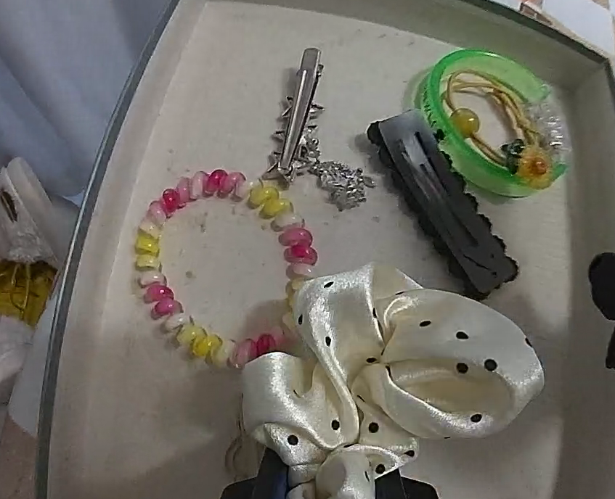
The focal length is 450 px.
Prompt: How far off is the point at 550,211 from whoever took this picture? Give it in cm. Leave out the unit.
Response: 18.7

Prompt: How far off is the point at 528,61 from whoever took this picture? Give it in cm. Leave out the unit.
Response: 20.8

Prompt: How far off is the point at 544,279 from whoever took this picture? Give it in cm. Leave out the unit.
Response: 17.5

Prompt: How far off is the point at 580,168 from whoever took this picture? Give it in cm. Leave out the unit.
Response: 19.7

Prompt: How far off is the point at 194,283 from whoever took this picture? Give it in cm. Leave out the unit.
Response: 15.9

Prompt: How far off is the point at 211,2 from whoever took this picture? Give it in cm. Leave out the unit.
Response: 20.4

